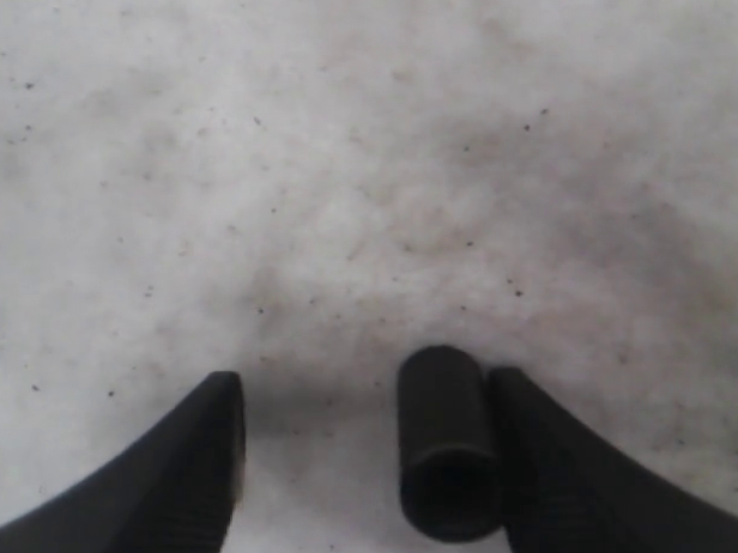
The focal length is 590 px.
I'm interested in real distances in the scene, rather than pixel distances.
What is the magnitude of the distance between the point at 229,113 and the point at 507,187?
0.172 feet

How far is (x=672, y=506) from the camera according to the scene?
0.072 metres

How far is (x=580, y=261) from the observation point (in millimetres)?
110

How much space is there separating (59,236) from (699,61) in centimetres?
12.1

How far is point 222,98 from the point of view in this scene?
106mm

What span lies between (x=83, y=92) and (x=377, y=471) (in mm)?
95

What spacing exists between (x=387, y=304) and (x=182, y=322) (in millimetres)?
42

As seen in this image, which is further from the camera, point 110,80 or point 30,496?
point 30,496

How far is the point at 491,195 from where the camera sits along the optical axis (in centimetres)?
10.7

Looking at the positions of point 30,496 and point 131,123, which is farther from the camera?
point 30,496

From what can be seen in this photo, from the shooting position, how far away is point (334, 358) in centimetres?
12.0

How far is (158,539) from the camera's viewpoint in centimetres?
7.3

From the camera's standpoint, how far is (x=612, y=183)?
0.344 ft

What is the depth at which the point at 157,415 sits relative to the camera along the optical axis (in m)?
0.127

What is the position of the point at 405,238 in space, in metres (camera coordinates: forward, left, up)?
(0.111, -0.007, 0.007)

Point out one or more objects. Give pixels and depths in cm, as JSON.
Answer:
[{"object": "black sleeve", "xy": [448, 453], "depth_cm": 8.9}]

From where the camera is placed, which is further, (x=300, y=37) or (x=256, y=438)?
(x=256, y=438)

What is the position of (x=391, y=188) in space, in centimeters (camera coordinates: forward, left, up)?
(10.8, -0.4, 1.6)
